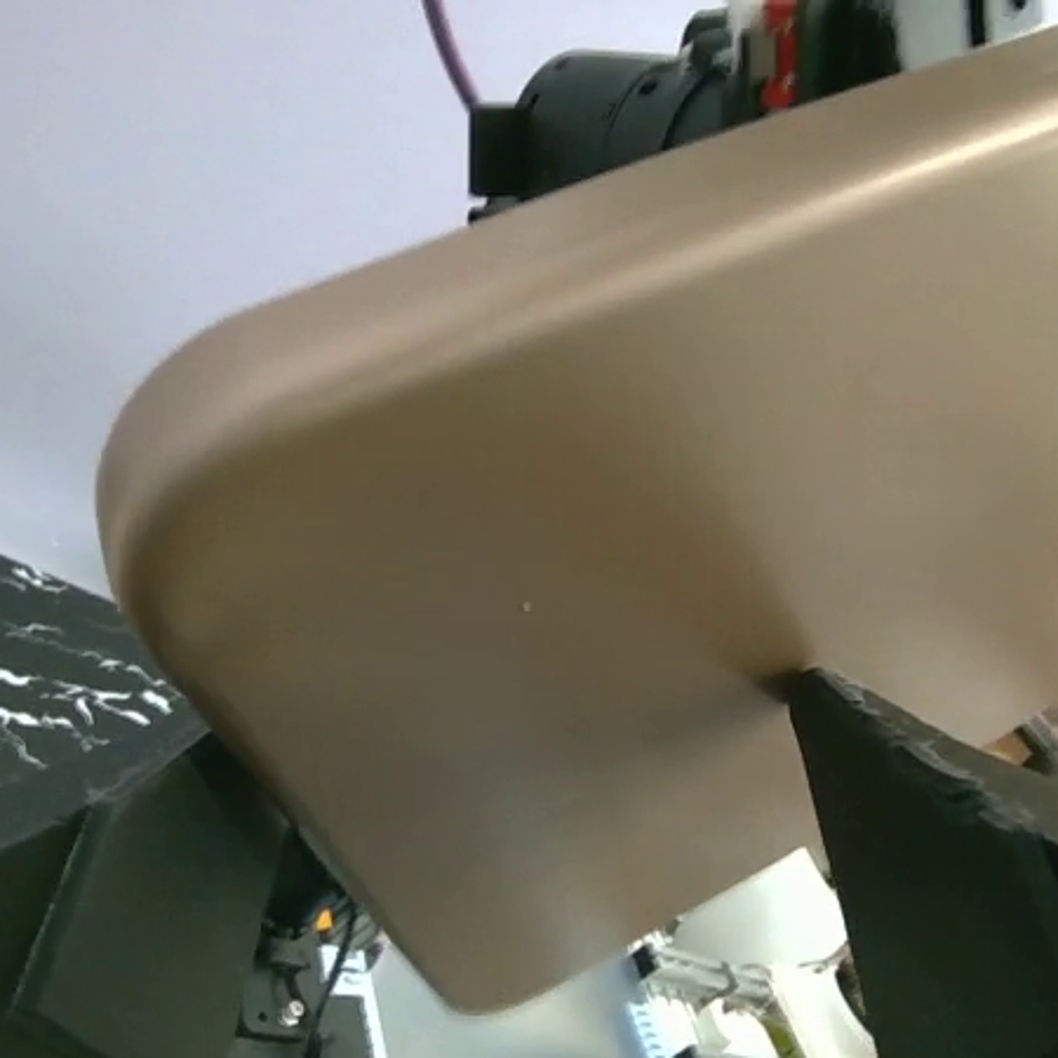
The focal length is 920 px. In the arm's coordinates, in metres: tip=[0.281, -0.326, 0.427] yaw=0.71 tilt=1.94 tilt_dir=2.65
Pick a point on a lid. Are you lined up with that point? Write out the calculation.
Lid: pixel (704, 469)
Where the gripper would land if lowered straight down: below the image
Offset right in the image ~ -0.018 m
Offset up in the image ~ -0.032 m (as if seen from straight overhead; perspective puts the point's pixel above the landing spot)
Image right, in the arm's axes = (cos(yaw), sin(yaw)) = (cos(0.71), sin(0.71)) = (0.758, 0.652)
Image up, in the arm's axes = (-sin(yaw), cos(yaw)) = (-0.652, 0.758)
Move = offset right * image right + offset up * image up = -0.018 * (0.758, 0.652) + (-0.032) * (-0.652, 0.758) = (0.007, -0.036) m
New position = tip + move = (0.281, -0.326) + (0.007, -0.036) = (0.288, -0.362) m
Distance to move = sqrt(0.007**2 + (-0.036)**2) = 0.037 m
Lined up (within 0.02 m)? 0.037 >= 0.02, so no
